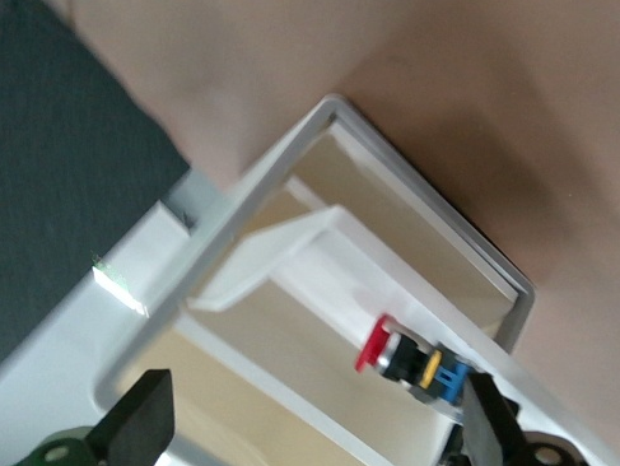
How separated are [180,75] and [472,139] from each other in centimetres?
36.4

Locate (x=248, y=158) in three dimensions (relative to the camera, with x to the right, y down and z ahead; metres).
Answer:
(-0.078, -0.097, 0.645)

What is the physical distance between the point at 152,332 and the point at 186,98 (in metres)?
0.367

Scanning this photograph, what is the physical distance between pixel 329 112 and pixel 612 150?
0.216 metres

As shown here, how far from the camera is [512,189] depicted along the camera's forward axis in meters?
0.376

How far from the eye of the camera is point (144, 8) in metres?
0.504

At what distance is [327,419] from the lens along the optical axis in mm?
386

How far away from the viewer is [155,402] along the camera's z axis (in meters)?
0.144

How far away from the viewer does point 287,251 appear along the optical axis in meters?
0.265

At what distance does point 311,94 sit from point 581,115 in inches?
9.28

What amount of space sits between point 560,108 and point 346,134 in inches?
7.02

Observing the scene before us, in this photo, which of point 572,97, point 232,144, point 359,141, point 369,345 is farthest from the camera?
point 232,144

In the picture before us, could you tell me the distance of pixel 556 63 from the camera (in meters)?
0.266

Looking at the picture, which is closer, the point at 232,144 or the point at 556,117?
the point at 556,117

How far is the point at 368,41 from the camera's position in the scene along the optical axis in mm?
346

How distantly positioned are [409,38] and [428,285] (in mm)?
166

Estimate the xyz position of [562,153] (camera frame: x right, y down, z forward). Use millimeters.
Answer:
(169, -53, 316)

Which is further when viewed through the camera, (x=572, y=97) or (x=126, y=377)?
(x=126, y=377)

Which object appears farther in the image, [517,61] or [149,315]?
[149,315]

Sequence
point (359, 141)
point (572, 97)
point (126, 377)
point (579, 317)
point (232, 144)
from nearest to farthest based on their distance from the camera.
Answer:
point (572, 97) → point (126, 377) → point (359, 141) → point (579, 317) → point (232, 144)

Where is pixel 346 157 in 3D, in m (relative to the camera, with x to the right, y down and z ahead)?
(0.034, -0.068, 0.443)

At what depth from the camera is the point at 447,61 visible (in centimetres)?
31.6

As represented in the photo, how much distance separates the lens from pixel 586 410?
2.077 feet
